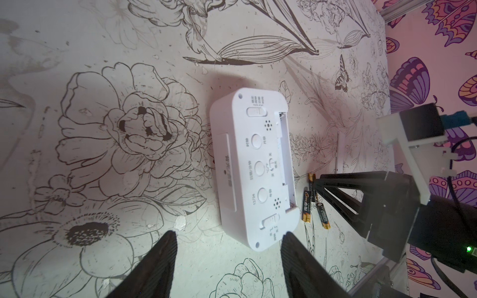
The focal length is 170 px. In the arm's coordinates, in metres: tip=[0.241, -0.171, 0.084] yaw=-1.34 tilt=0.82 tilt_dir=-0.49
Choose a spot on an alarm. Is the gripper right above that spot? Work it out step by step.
Alarm: at (257, 167)
Where the gripper would land: (184, 211)
Error right in the picture ≈ 0.049 m
Error up in the picture ≈ 0.039 m
Picture right, in the arm's axes = (cos(yaw), sin(yaw)) = (cos(-1.34), sin(-1.34)) = (0.229, -0.973)
Picture up, in the arm's axes = (-sin(yaw), cos(yaw)) = (0.973, 0.229)
Move = error right × picture right + error up × picture up = 0.049 × (0.229, -0.973) + 0.039 × (0.973, 0.229) = (0.049, -0.039) m
Goal = tip + move = (0.241, -0.171) + (0.049, -0.039) = (0.290, -0.210) m
Distance to move = √(0.049² + (-0.039)²) = 0.063 m
Lined up (within 0.02 m)? 0.063 ≥ 0.02, so no
